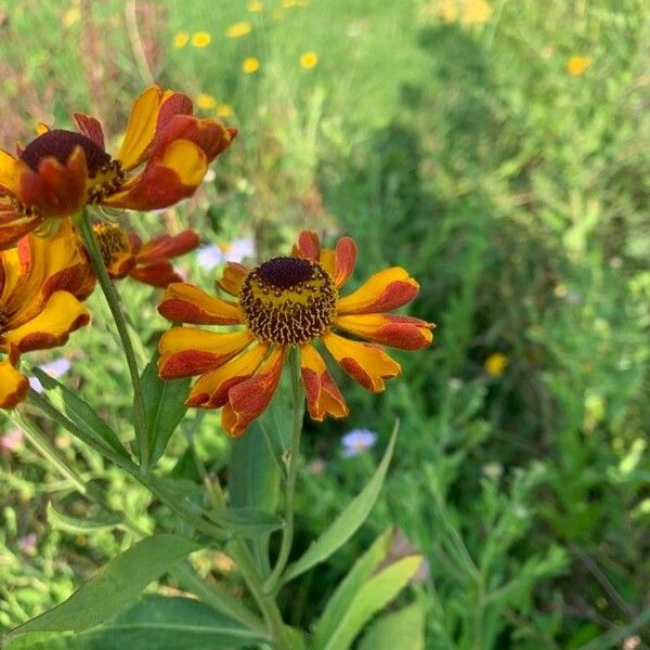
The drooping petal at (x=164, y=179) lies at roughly 20.6 centimeters from the camera.
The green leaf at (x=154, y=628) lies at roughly 27.2 centimeters from the camera.
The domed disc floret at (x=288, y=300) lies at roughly 24.3 centimeters from the camera.
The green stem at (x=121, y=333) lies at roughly 21.5 centimeters from the camera.
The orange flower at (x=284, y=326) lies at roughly 24.3 centimeters from the camera.
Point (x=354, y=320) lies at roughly 24.9 centimeters from the camera.
